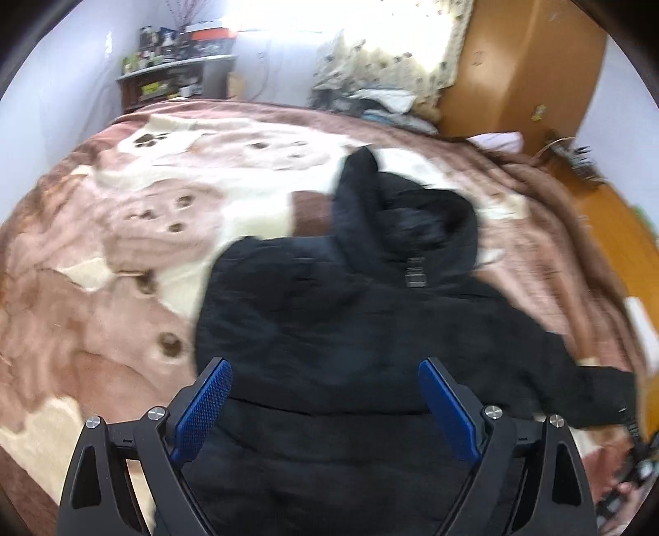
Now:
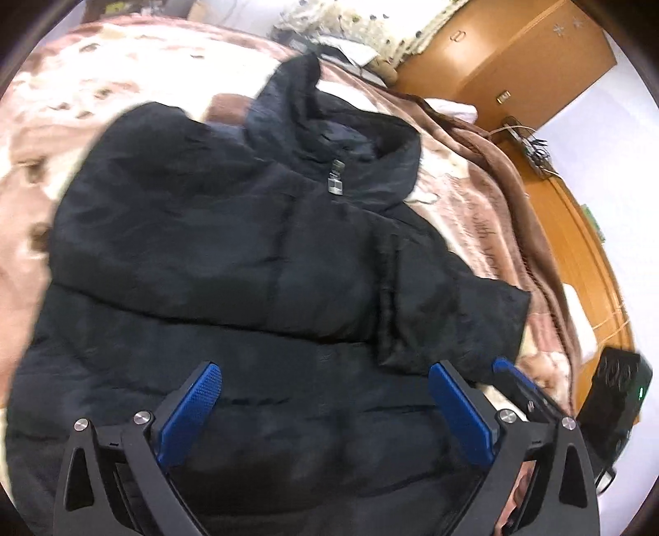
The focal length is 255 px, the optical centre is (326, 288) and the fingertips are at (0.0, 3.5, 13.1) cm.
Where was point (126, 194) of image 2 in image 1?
[260, 327]
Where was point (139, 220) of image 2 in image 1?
[277, 347]
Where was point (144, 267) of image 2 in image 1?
[292, 382]
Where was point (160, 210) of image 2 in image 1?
[292, 337]
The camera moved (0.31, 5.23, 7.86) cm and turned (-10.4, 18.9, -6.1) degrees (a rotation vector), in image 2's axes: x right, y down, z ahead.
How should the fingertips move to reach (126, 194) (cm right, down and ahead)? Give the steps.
Same point in image 1: (260, 327)
Lens distortion: too large to triangulate
Depth ~ 13.4 cm
Right of the camera ~ -14.8 cm
Down from the camera ~ -6.9 cm
Offset = (right, down, depth) - fingertips = (-14.8, -6.9, 13.4) - (0.0, 3.5, 13.1) = (-14.8, -10.4, 0.3) cm
Between the fingers? no
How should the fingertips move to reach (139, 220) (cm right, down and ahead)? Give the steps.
Same point in image 1: (277, 347)
Lens distortion: too large to triangulate
Depth ~ 13.8 cm
Right of the camera ~ -13.1 cm
Down from the camera ~ -4.7 cm
Offset = (right, down, depth) - fingertips = (-13.1, -4.7, 13.8) - (0.0, 3.5, 13.1) = (-13.1, -8.2, 0.7) cm
Between the fingers? no
